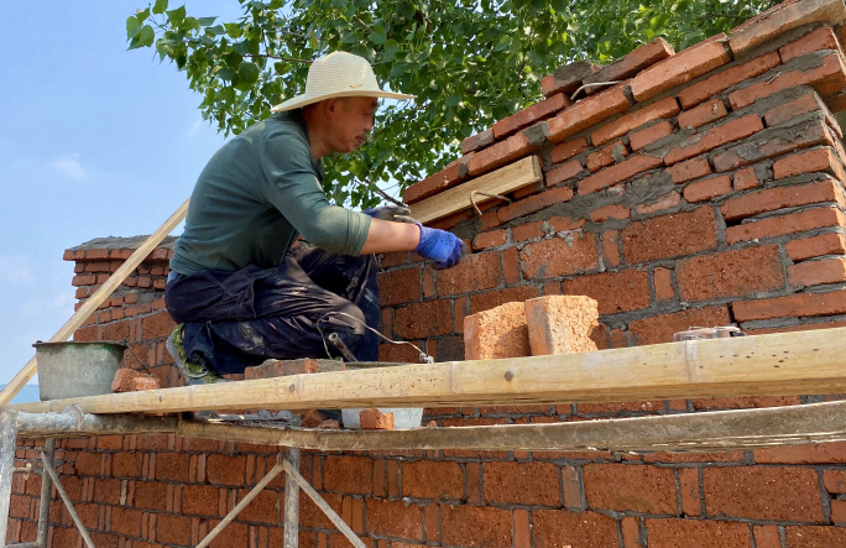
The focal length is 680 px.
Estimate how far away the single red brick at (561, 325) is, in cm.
180.1
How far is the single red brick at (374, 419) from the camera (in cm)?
251.4
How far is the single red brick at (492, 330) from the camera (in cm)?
186.4
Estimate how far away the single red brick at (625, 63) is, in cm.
252.9
